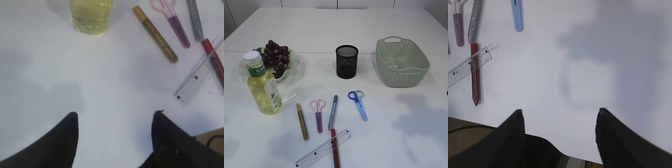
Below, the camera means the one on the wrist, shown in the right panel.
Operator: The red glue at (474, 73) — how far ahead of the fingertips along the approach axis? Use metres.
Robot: 0.235
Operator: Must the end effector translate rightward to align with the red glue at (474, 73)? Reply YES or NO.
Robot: NO
